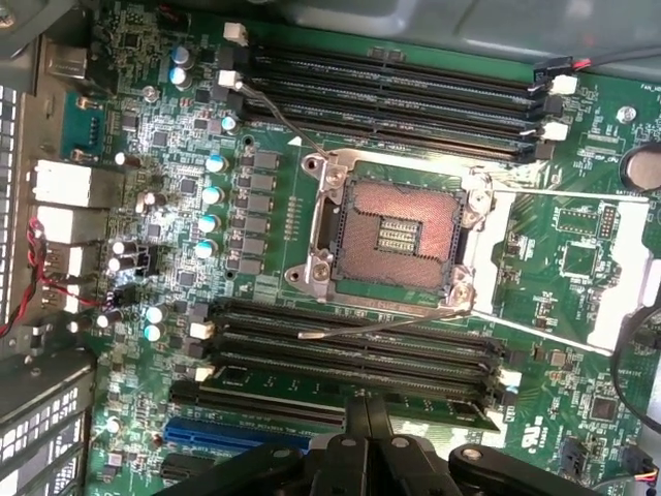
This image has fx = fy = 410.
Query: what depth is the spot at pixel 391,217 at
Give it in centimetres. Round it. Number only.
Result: 20
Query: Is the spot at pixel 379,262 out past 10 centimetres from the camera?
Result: Yes
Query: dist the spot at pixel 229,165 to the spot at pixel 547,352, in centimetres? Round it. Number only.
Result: 19
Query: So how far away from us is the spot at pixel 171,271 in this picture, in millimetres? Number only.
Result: 206
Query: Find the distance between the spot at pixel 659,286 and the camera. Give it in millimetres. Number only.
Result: 148
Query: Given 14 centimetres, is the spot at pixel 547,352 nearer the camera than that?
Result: No
